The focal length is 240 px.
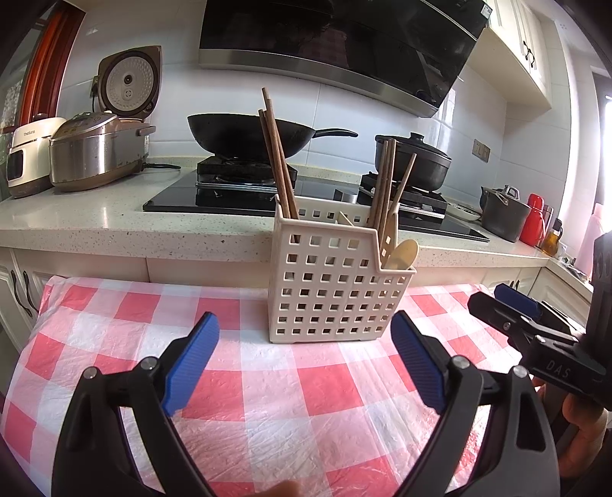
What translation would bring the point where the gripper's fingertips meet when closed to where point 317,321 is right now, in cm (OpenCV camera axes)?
(1.4, 3.9, 11.2)

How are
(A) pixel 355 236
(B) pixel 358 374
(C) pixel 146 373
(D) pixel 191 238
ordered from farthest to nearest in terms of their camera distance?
1. (D) pixel 191 238
2. (B) pixel 358 374
3. (A) pixel 355 236
4. (C) pixel 146 373

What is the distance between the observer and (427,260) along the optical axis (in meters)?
0.363

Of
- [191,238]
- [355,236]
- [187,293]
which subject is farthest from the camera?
[187,293]

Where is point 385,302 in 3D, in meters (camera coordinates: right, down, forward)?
(0.089, 0.056, 0.245)

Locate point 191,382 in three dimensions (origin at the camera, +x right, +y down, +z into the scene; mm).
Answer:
(-44, 50, 73)

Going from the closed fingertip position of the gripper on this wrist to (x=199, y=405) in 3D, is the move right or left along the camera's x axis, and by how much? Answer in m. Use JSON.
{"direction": "left", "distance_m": 0.093}

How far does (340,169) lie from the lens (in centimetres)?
87.8

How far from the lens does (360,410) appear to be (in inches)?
7.23

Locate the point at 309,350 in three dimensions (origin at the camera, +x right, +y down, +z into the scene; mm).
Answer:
(5, 111, 250)

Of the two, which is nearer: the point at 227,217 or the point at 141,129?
the point at 227,217

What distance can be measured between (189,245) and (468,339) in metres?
0.425

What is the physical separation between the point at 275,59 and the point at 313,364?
0.804 metres

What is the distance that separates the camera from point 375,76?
24.41 inches

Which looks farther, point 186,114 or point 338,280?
point 186,114

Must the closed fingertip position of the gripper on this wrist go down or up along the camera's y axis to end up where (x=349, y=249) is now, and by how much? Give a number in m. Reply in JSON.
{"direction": "up", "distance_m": 0.037}

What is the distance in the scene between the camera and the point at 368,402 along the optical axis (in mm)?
192

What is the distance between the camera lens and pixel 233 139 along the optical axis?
15.71 inches

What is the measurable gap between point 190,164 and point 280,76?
0.451 m

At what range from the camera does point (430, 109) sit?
2.394 ft

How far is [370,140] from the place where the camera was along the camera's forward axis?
0.848 metres

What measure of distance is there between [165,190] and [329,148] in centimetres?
64.2

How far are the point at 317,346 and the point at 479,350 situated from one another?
258mm

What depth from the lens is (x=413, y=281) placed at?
402 mm

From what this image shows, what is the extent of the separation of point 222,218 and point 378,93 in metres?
0.771

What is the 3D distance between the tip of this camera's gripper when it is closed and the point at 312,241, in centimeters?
7.9
